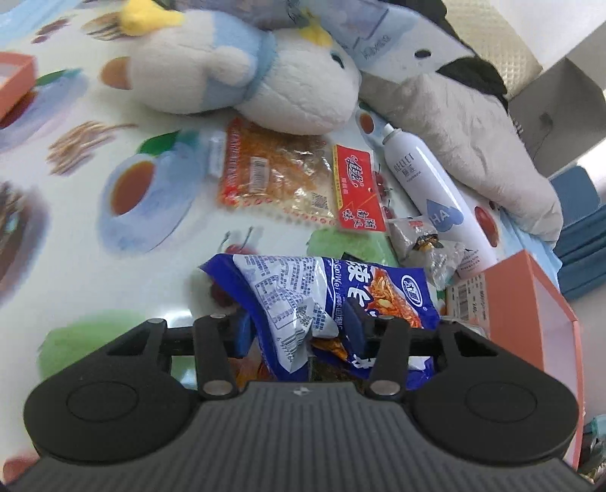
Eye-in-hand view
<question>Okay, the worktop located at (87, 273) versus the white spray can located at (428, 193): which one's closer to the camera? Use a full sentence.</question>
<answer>Of the worktop located at (87, 273) and the white spray can located at (428, 193), the one in front from the camera's view is the worktop.</answer>
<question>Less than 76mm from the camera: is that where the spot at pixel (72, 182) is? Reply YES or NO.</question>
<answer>NO</answer>
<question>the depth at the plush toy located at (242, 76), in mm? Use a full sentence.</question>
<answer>The camera is separated from the plush toy located at (242, 76) by 185mm.</answer>
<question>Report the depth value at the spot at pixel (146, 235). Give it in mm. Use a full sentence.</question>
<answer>The camera is separated from the spot at pixel (146, 235) by 175mm.</answer>
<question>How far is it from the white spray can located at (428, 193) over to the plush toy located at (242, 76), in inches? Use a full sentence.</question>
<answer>The distance separating the white spray can located at (428, 193) and the plush toy located at (242, 76) is roughly 9.7in.</answer>
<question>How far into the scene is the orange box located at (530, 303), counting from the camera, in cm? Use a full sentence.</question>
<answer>The orange box located at (530, 303) has a depth from the camera of 19.9cm.</answer>
